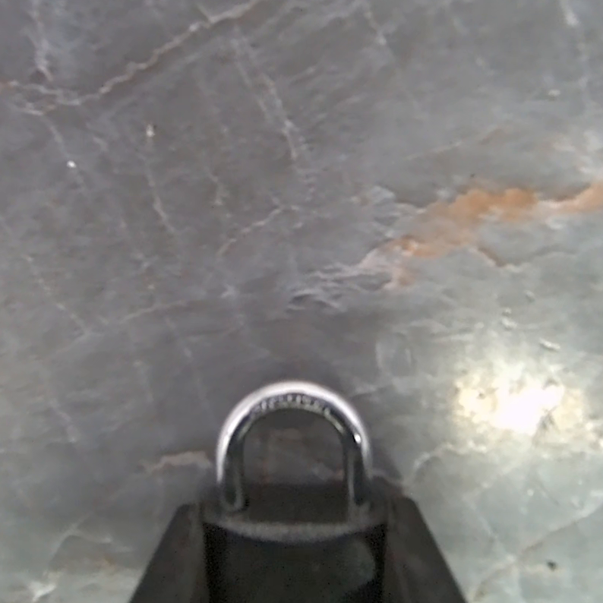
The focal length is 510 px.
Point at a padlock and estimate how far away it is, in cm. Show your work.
Pixel: (292, 540)
Endpoints: (205, 527), (383, 527)
Apparent size = 383 - 205 = 178 px
Actual size ≈ 3.0 cm
Depth = focal length × actual size / apparent size = 510 × 3.0 / 178 = 8.6 cm
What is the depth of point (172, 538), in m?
0.08
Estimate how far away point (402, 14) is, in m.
0.08
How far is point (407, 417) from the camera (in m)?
0.09
